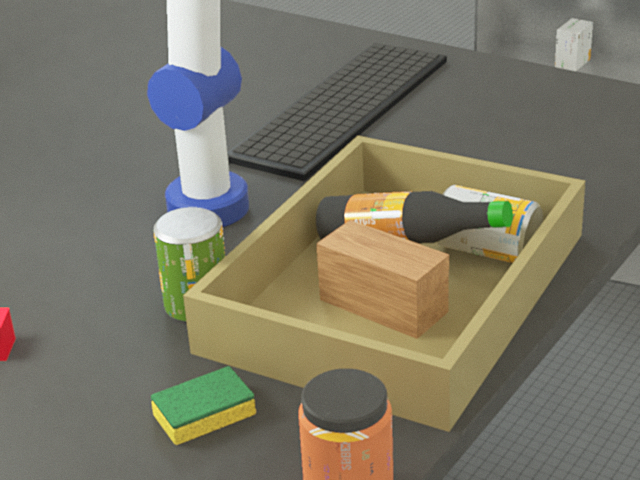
Can you estimate how far the bottle at [412, 214] is from the block at [383, 278]? Measure in m. Answer: 0.11m
Please compute the straight-line distance between the can at [186, 253] and the keyboard at [335, 111]. Measure in m. Answer: 0.53m
Guess how far the block at [383, 278] is from the lens. Measure in m. Answer: 1.30m
what depth is the keyboard at [335, 111] at
Measure in m. Answer: 1.77m
